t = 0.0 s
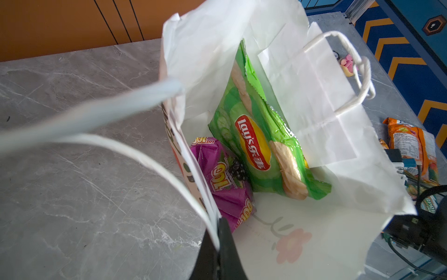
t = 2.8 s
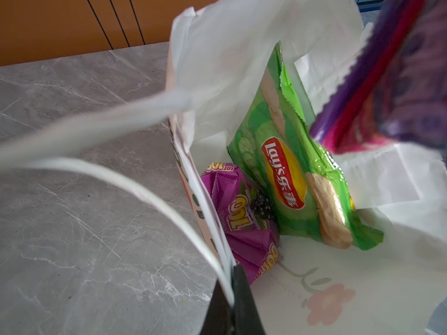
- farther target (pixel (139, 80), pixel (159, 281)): Pixel (139, 80)
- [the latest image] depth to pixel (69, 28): 41cm
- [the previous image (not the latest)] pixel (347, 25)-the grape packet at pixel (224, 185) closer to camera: The grape packet at pixel (224, 185)
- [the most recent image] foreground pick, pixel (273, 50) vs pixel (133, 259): Pixel (273, 50)
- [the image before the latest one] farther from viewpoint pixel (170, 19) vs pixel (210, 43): Pixel (210, 43)
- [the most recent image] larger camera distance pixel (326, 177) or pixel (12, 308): Pixel (12, 308)
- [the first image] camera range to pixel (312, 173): 16cm
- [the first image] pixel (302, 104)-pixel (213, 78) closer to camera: Pixel (302, 104)
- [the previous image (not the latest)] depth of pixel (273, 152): 17cm
